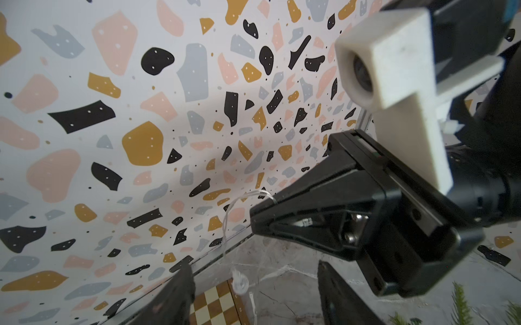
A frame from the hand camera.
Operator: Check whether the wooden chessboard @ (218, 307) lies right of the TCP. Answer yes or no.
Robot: no
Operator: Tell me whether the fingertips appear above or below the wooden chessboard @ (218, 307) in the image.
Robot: above
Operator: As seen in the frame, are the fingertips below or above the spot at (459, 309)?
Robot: above
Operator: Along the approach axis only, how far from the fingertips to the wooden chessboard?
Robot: 15.0 cm
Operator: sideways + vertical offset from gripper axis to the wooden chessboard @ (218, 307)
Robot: left: 8.0 cm / down: 31.4 cm
